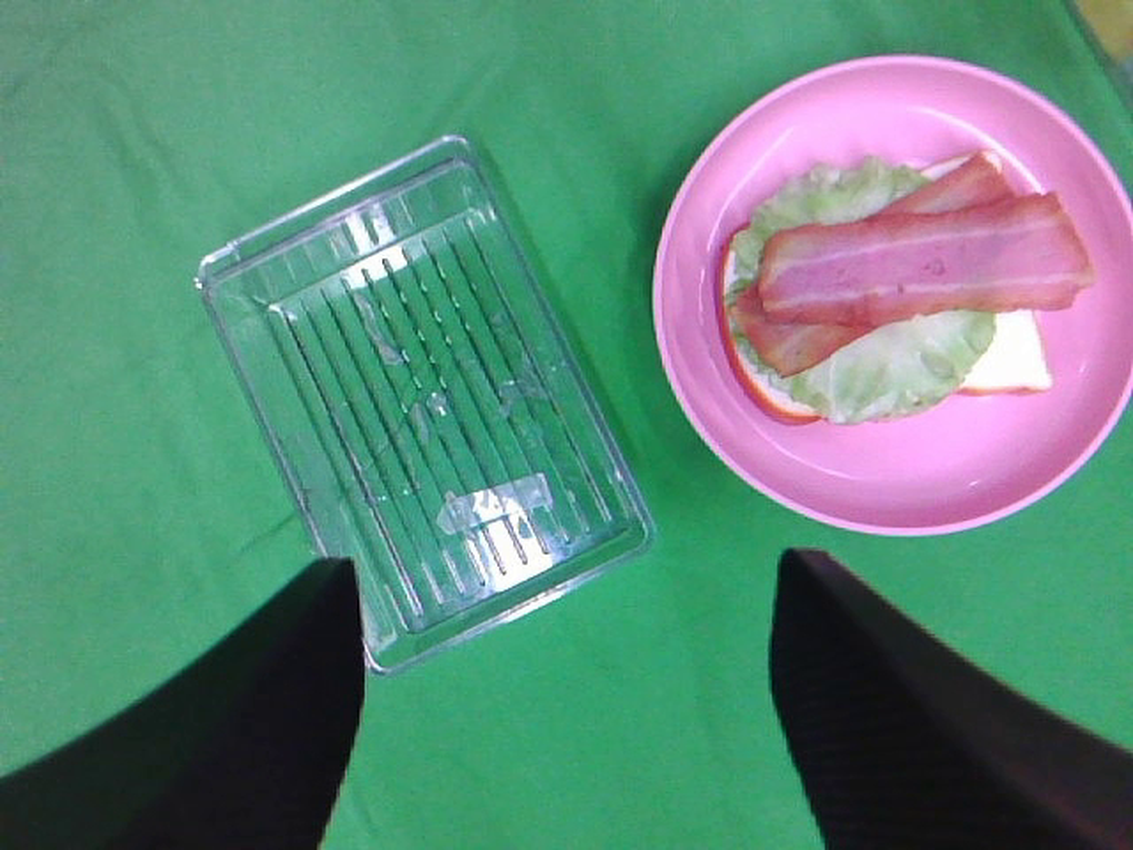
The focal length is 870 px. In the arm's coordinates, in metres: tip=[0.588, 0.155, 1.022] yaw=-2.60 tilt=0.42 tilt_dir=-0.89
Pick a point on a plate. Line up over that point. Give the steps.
Plate: at (953, 468)
Going straight down, the gripper lands at: (585, 484)
Offset right in the picture ≈ 0.166 m
Offset up in the picture ≈ 0.012 m
Picture right, in the arm's axes = (cos(yaw), sin(yaw)) = (cos(-2.60), sin(-2.60)) = (-0.857, -0.516)
Picture up, in the arm's axes = (-sin(yaw), cos(yaw)) = (0.516, -0.857)
Move = offset right * picture right + offset up * picture up = 0.166 * (-0.857, -0.516) + 0.012 * (0.516, -0.857) = (-0.136, -0.096) m
New position = tip + move = (0.588, 0.155) + (-0.136, -0.096) = (0.452, 0.059) m
Distance to move = sqrt((-0.136)^2 + (-0.096)^2) = 0.166 m
Lined up before the move (within 0.02 m)? 0.166 >= 0.02, so no
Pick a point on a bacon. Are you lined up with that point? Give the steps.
Bacon: at (1004, 255)
Going straight down, the gripper lands at: (585, 484)
Offset right in the picture ≈ 0.178 m
Offset up in the picture ≈ 0.104 m
Picture right, in the arm's axes = (cos(yaw), sin(yaw)) = (cos(-2.60), sin(-2.60)) = (-0.857, -0.516)
Picture up, in the arm's axes = (-sin(yaw), cos(yaw)) = (0.516, -0.857)
Move = offset right * picture right + offset up * picture up = 0.178 * (-0.857, -0.516) + 0.104 * (0.516, -0.857) = (-0.099, -0.181) m
New position = tip + move = (0.588, 0.155) + (-0.099, -0.181) = (0.489, -0.026) m
Distance to move = sqrt((-0.099)^2 + (-0.181)^2) = 0.206 m
Lined up (within 0.02 m)? 0.206 >= 0.02, so no
